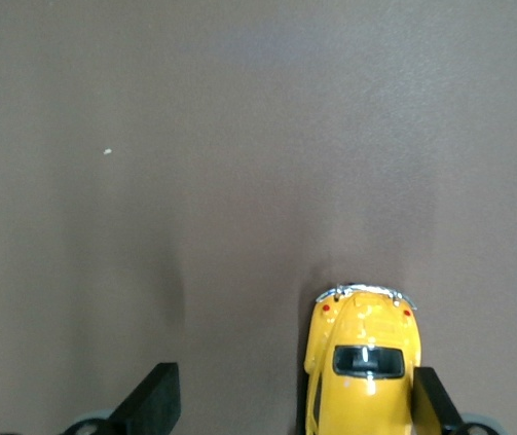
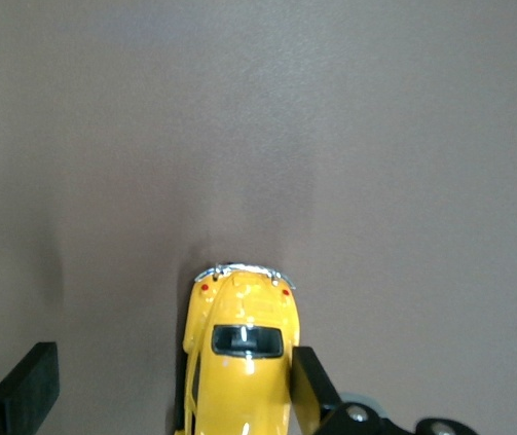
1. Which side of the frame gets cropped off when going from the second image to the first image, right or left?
right
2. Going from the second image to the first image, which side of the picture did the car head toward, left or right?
right
